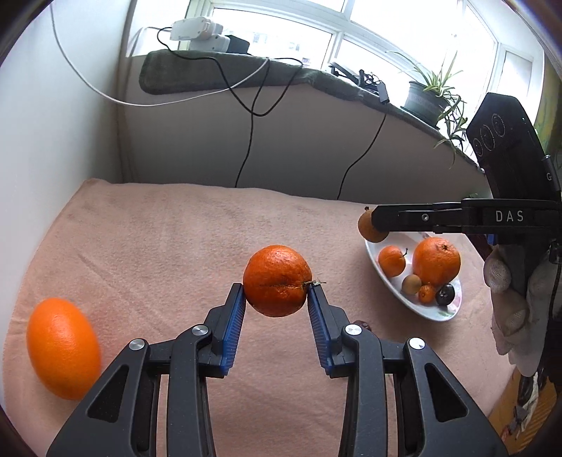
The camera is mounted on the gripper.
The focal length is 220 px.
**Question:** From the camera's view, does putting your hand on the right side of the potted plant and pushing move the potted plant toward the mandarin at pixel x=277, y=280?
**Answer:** Yes.

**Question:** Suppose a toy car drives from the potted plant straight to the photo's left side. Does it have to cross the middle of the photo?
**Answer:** Yes.

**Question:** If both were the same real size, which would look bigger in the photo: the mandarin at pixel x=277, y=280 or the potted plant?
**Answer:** The mandarin.

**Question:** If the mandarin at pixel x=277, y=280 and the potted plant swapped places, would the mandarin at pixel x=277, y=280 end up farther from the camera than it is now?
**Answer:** Yes.

